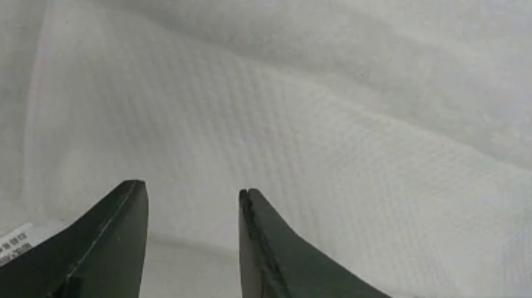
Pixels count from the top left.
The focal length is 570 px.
**Question:** Advance the TCP 2 inches along its approach direction: would it remain short of the small tag at pixel column 3, row 244?
**Answer:** no

**Question:** How much do the fingers need to go left or right to get in line with the small tag at pixel column 3, row 244 (inches)?
**Answer:** 2.9 inches left

